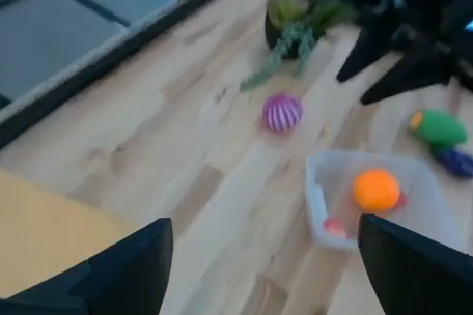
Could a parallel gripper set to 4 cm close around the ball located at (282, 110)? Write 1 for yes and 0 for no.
0
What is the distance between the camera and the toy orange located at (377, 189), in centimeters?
Approximately 40.3 cm
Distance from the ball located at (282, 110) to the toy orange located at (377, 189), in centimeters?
Approximately 15.5 cm
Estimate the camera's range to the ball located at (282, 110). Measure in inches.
Approximately 17.7 in
